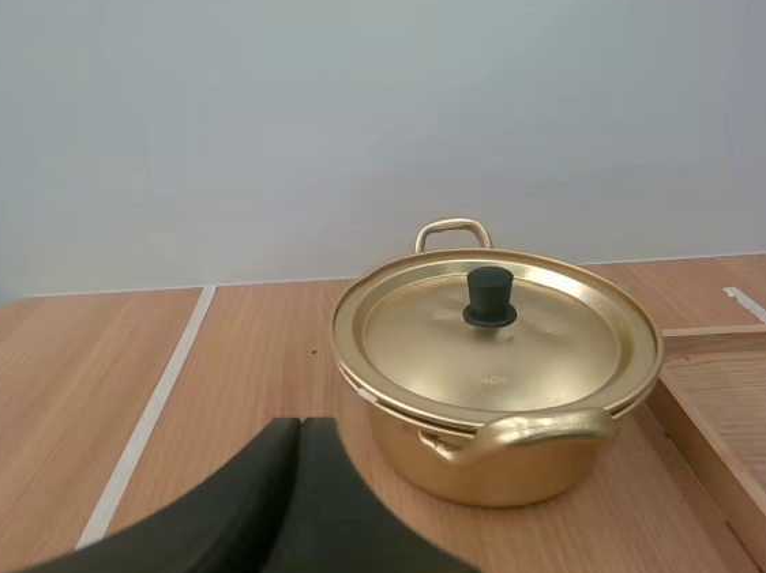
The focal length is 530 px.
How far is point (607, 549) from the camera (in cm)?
24.3
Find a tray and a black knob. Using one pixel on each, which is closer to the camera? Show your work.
Tray: at (718, 398), depth: about 31.4 cm
Black knob: at (491, 309), depth: about 27.1 cm
Comparison: 27.1 < 31.4
Closer to the camera: black knob
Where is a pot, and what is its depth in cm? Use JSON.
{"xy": [496, 364], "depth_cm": 25.0}
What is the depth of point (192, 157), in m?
0.440
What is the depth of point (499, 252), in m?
0.350
